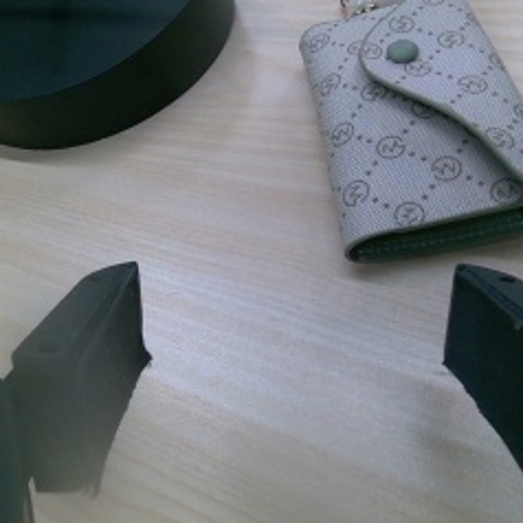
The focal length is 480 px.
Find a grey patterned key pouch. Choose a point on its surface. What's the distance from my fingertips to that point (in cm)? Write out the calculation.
Where the fingertips would meet: pixel (289, 300), depth ~ 11.2 cm
Grey patterned key pouch: pixel (434, 121), depth ~ 14.5 cm
Ahead = object depth - fingertip depth = 14.5 - 11.2 = 3.3 cm
Right of the fingertips ~ 4.7 cm
Down from the fingertips ~ -5.2 cm
Total distance = sqrt(ahead**2 + right**2 + down**2) = sqrt(3.3**2 + 4.7**2 + (-5.2)**2) = 7.7 cm
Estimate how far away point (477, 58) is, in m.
0.151
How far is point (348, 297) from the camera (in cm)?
14.8
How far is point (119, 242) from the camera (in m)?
0.180
